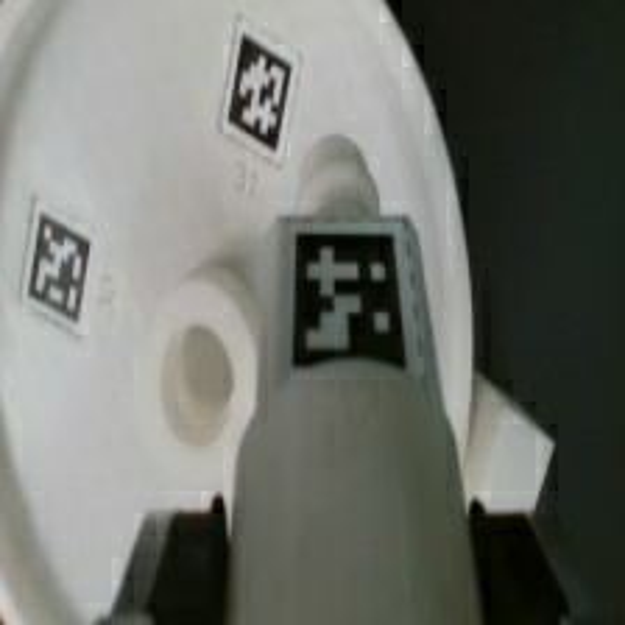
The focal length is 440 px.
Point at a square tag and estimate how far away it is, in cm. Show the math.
Pixel: (263, 73)
Endpoints: (226, 85), (295, 96)
Size in the image = sqrt((295 - 226)^2 + (96 - 85)^2) = 70 px
Actual size ≈ 2.7 cm
Depth = focal length * actual size / size in the image = 440 * 2.7 / 70 = 17.0 cm
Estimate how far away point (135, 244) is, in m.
0.18
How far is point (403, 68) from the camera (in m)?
0.17
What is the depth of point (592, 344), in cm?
18.8
